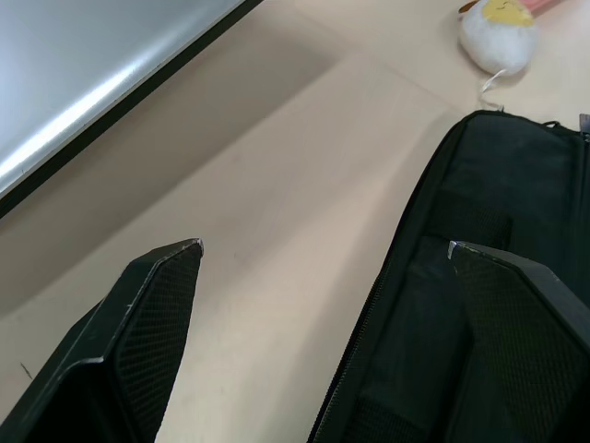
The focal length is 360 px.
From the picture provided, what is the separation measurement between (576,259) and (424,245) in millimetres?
92

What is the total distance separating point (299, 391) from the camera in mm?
166

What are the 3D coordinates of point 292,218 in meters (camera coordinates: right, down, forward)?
(-0.002, -0.001, 0.222)

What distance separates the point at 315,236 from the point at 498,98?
0.720 ft

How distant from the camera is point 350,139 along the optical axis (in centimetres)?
26.4

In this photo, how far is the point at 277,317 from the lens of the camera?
0.186 meters

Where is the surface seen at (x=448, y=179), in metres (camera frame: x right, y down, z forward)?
(0.101, -0.026, 0.237)

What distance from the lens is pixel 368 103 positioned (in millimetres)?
289

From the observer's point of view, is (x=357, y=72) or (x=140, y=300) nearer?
(x=140, y=300)

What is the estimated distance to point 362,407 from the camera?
6.43 inches

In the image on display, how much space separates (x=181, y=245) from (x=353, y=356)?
0.383 ft

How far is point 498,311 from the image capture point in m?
0.080

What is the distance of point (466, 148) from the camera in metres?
0.249

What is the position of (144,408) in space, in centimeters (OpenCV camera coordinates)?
(-2.7, 3.4, 6.5)

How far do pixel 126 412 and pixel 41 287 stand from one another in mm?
157

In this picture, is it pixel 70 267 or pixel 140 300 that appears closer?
pixel 140 300

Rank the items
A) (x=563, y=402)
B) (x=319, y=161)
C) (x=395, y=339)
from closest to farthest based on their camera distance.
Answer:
1. (x=563, y=402)
2. (x=395, y=339)
3. (x=319, y=161)

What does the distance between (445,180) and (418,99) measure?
0.097 metres

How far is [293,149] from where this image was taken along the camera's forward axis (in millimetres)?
253

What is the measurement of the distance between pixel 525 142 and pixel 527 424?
24.0 centimetres

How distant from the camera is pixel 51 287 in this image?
0.597 feet

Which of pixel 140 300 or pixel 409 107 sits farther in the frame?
pixel 409 107

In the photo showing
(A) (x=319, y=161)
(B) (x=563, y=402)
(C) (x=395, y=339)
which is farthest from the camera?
(A) (x=319, y=161)
